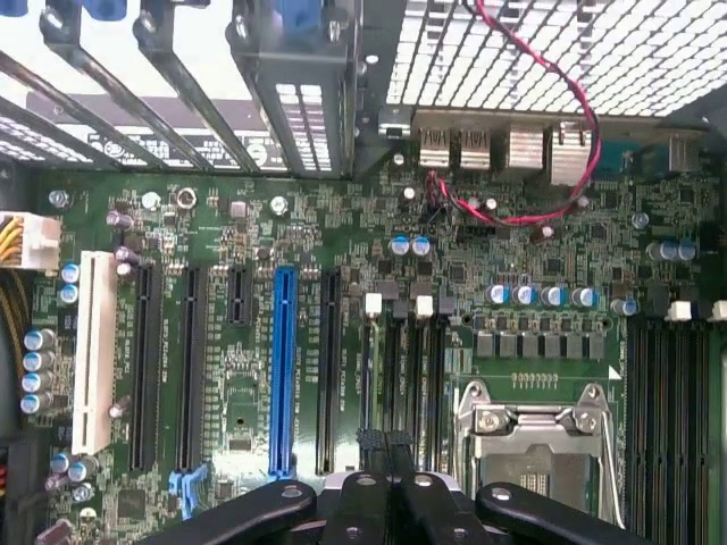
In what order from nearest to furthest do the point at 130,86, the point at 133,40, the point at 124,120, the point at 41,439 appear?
the point at 133,40 < the point at 130,86 < the point at 124,120 < the point at 41,439

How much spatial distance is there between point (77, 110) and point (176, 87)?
0.140ft

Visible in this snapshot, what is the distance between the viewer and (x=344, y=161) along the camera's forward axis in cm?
18.2

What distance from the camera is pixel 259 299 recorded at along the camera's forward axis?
0.205m

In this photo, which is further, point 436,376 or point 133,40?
point 436,376

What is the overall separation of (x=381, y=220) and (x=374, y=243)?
1.1cm

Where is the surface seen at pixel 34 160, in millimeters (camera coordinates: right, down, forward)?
(-141, -51, 191)

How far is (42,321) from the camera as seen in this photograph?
20.1 cm

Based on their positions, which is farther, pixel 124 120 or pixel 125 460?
pixel 125 460

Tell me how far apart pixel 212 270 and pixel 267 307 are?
3.0 centimetres

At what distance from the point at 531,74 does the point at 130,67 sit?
0.391ft

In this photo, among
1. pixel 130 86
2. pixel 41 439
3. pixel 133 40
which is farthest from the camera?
pixel 41 439

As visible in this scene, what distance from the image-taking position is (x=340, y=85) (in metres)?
0.112

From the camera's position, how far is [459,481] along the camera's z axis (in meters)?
0.203

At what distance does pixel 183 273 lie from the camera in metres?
0.197

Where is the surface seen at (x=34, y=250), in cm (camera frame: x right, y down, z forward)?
(-13.7, -1.1, 18.5)

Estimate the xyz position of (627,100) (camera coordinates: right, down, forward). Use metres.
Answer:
(0.097, -0.065, 0.162)

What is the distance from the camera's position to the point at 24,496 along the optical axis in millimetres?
182

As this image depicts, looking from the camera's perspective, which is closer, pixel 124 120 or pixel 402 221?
pixel 124 120

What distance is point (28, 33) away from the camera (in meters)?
0.100

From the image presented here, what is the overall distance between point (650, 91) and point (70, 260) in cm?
24.5

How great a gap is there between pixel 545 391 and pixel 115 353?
19.8 centimetres

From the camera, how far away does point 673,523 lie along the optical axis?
20.6cm
